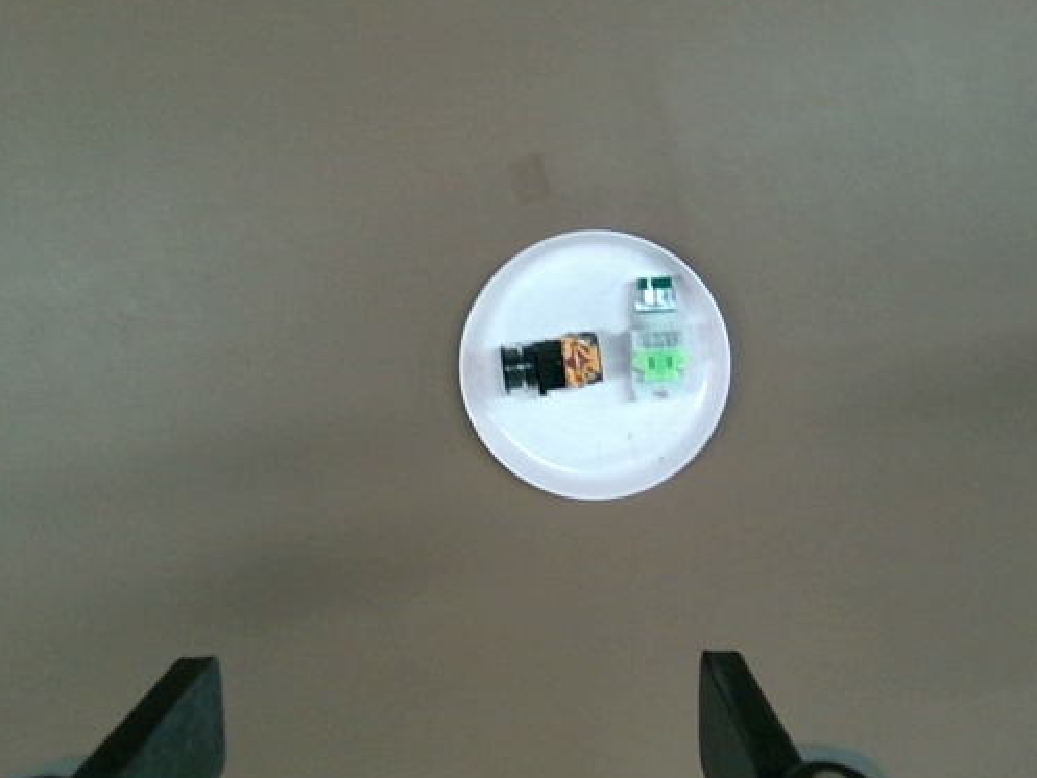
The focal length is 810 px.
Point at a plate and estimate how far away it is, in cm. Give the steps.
Location: (601, 441)
Opposite edges: (475, 425), (716, 304)
Size in pixels = √((716 - 475)² + (425 - 304)²) = 270 px
Real size ≈ 18.6 cm
Distance from the camera = focal length · real size / size in pixels = 810 · 18.6 / 270 = 55.8 cm
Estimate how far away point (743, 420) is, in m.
0.57
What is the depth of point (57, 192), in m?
0.57
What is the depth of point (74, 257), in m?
0.57
